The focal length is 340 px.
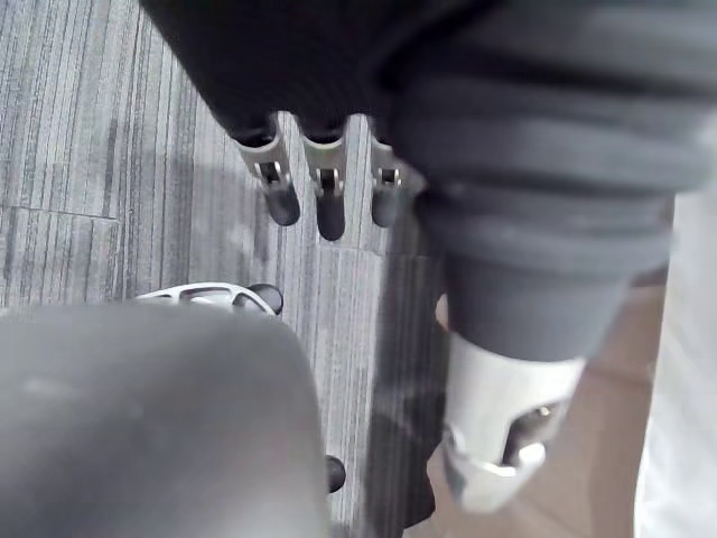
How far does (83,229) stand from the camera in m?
0.488

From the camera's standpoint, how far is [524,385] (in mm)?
70

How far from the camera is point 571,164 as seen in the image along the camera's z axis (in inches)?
1.95

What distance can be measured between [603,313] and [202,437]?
0.148 metres

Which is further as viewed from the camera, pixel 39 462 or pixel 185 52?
pixel 39 462

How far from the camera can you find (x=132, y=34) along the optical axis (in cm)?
50.4

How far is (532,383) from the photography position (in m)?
0.069

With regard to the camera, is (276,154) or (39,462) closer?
(39,462)

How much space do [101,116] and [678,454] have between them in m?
0.731

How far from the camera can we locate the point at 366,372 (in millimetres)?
632

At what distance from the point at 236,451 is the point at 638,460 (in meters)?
0.256

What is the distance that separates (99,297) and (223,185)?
24.5 centimetres

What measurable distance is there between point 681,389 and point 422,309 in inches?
18.45

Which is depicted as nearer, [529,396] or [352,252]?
[529,396]

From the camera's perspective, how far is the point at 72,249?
0.484m

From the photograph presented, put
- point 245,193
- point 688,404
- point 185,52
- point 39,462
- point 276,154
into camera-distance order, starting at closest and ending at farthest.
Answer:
point 185,52
point 39,462
point 276,154
point 688,404
point 245,193

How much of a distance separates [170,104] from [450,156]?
0.613m

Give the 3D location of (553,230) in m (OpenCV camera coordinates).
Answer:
(0.030, -0.008, 0.055)

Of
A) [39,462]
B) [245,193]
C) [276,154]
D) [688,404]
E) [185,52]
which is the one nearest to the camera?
[185,52]

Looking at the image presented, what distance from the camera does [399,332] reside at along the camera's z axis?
0.650m

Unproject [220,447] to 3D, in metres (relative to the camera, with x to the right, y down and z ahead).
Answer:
(-0.063, 0.072, 0.144)

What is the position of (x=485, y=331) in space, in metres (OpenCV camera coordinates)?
(0.024, 0.010, 0.068)

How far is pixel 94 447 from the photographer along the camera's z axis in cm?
10.8
